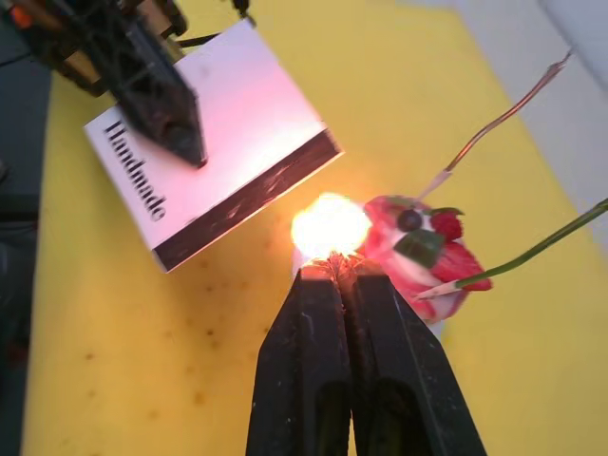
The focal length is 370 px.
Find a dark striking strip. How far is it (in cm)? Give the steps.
Pixel: (273, 182)
Opposite edges: (161, 260), (332, 141)
Size in the image = √((332 − 161)² + (260 − 141)²) = 208 px
Real size ≈ 7.7 cm
Distance = focal length × real size ÷ size in the image = 370 × 7.7 ÷ 208 = 13.7 cm
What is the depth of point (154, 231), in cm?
13.7
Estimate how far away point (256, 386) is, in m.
0.062
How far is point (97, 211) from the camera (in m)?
0.241
